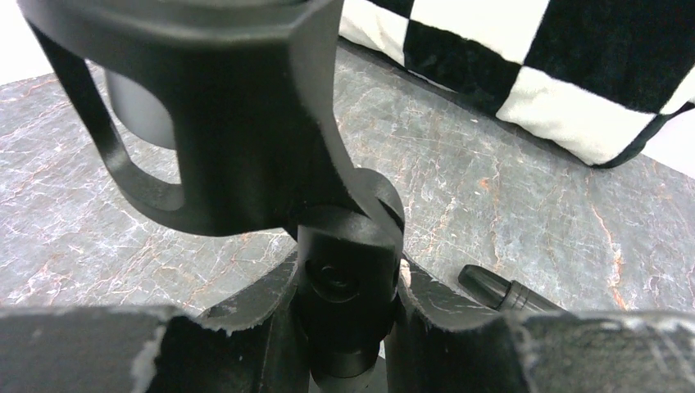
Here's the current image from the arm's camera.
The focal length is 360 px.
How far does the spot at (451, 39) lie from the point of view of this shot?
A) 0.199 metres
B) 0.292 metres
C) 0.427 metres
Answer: C
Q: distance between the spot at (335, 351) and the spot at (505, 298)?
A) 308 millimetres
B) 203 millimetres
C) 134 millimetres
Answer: B
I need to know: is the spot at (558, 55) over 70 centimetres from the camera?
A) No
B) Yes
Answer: A
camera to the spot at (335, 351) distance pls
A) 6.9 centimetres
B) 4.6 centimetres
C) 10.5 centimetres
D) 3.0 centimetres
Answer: C
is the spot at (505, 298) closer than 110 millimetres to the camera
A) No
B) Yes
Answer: A
